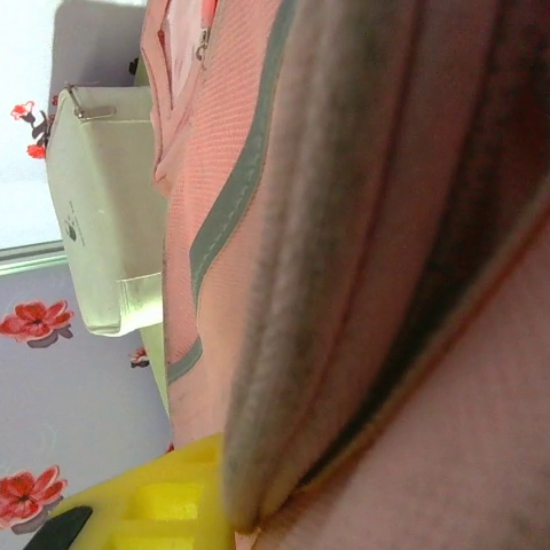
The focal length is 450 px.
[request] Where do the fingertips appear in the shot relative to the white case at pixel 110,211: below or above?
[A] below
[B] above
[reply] A
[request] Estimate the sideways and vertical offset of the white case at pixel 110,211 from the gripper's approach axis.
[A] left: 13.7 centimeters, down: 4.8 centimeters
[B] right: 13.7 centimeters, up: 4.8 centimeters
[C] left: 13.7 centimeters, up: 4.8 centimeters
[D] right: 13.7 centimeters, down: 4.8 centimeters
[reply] A
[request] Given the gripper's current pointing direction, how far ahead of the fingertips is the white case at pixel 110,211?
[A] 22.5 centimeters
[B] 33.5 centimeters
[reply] B
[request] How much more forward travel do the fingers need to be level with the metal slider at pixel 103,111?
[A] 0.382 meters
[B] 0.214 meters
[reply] A
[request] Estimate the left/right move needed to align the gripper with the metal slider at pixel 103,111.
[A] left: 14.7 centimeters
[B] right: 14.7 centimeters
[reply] A
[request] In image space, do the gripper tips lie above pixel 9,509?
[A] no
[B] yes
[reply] B
